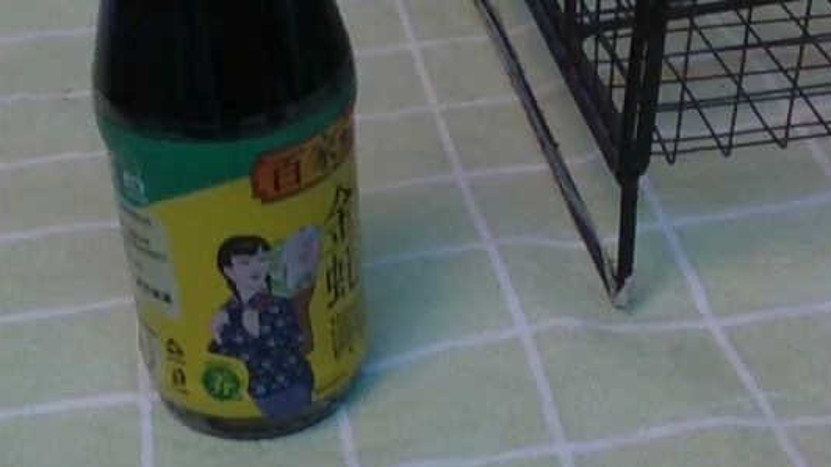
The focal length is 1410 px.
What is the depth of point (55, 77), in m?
0.473
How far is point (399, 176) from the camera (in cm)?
41.2
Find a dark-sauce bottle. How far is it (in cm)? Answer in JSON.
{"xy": [230, 160], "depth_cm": 28.3}
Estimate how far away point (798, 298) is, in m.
0.355
